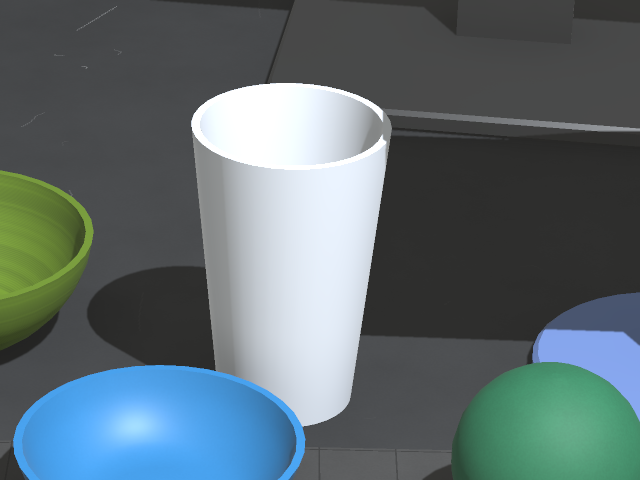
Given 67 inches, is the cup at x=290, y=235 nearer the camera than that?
yep
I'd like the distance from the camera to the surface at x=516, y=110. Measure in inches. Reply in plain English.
Approximately 47.5 inches.
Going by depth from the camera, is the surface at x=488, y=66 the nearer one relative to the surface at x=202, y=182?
nope
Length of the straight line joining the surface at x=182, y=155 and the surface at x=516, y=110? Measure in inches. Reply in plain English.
About 6.1 inches apart.
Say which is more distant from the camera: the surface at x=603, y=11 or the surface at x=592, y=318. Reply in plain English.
The surface at x=603, y=11 is deeper.
